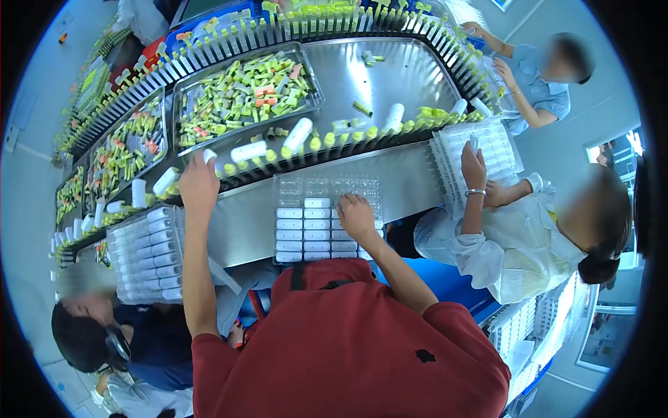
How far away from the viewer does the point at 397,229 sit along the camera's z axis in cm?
136.8

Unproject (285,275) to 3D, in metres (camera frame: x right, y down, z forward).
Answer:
(-0.107, 0.191, 0.556)

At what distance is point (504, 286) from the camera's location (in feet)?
1.24

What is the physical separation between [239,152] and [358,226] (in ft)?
1.10

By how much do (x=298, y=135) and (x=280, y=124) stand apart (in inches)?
12.14

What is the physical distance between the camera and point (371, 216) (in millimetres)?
546

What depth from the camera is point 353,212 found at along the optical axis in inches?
21.64

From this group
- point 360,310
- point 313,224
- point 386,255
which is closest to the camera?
point 360,310

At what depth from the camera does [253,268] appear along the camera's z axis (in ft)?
3.00

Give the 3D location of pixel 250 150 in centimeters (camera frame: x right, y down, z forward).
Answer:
(-15.5, -11.3, 41.8)

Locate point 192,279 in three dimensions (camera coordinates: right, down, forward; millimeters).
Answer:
(-264, 148, 347)

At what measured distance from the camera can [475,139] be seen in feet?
1.48

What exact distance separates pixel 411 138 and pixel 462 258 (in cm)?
41.8

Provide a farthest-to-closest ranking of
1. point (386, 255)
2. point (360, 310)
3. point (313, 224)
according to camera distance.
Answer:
point (313, 224) → point (386, 255) → point (360, 310)

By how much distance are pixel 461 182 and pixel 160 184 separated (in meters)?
0.84

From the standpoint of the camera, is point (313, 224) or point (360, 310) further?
point (313, 224)

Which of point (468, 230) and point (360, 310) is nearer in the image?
point (360, 310)

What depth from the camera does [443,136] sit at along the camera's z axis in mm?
581

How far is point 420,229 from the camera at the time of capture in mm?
919

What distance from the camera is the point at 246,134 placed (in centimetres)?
67.9

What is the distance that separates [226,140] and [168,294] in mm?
539

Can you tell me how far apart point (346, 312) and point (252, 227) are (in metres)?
0.41
